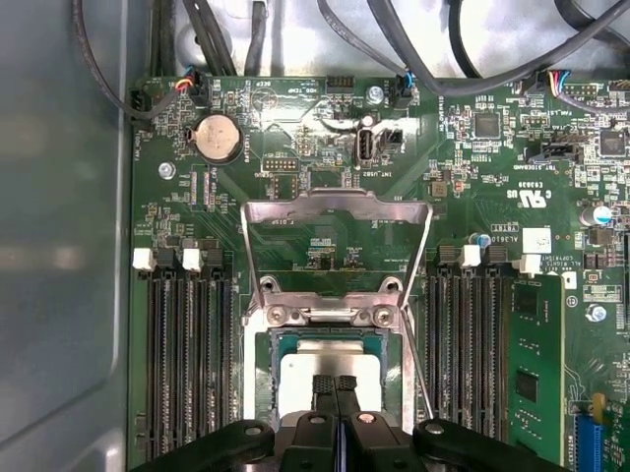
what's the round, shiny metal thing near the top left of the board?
It's a coin cell battery.
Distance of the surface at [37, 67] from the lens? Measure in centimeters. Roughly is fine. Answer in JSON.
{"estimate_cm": 12}
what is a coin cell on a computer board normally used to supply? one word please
power
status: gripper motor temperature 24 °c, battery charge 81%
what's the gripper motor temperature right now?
The gripper motor temperature is 24 °c.
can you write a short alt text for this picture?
A black gripper reaches toward the open processor socket of a green circuit board.
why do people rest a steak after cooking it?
to keep it juicy
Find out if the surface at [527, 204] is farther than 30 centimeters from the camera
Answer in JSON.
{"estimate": false}
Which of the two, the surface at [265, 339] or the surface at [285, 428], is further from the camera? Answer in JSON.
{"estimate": "surface at [265, 339]"}
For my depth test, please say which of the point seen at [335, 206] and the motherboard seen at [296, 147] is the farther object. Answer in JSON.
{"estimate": "motherboard"}
